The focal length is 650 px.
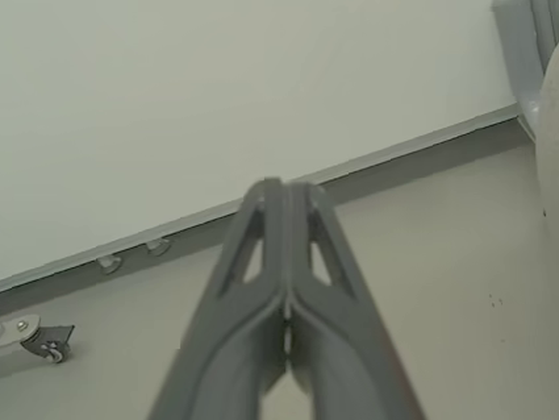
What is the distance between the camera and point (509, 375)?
0.643 m

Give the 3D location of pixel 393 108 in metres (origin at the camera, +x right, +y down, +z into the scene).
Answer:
(0.150, -0.133, 0.844)

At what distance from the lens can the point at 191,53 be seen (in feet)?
2.606

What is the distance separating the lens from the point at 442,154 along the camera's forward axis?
3.086 feet

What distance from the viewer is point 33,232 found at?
959 mm

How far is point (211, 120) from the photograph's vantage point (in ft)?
2.796

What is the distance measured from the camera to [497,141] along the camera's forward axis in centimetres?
91.3

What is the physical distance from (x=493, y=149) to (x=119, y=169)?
1.719 feet

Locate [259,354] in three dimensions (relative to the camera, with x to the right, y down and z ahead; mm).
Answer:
(-2, 17, 79)

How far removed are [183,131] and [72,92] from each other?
0.152 m

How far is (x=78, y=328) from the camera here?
0.982 m

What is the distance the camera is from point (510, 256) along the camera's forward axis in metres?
0.751

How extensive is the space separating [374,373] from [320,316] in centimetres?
1.0

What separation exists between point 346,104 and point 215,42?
0.190 m

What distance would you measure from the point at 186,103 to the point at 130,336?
337mm

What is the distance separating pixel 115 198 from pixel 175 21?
0.935 feet

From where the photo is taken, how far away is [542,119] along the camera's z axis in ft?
1.620

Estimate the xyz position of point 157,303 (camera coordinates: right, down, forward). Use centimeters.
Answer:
(-17.8, 13.5, 95.0)
